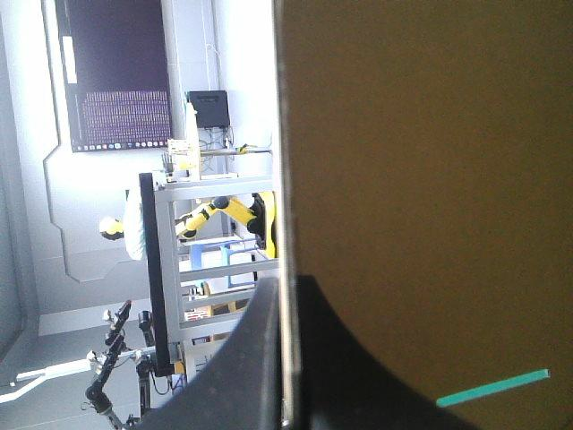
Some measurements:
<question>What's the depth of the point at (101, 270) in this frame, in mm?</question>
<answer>Approx. 5386 millimeters</answer>
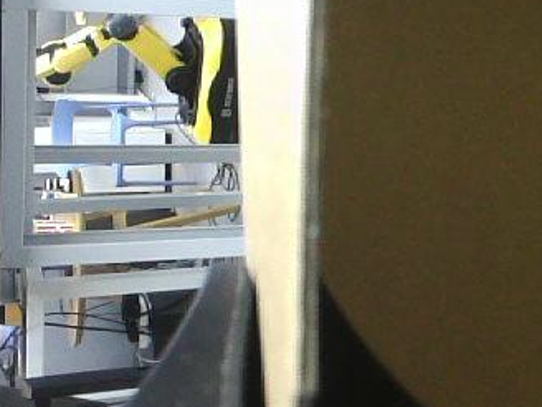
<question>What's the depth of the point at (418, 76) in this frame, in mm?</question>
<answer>Approx. 145 millimeters</answer>
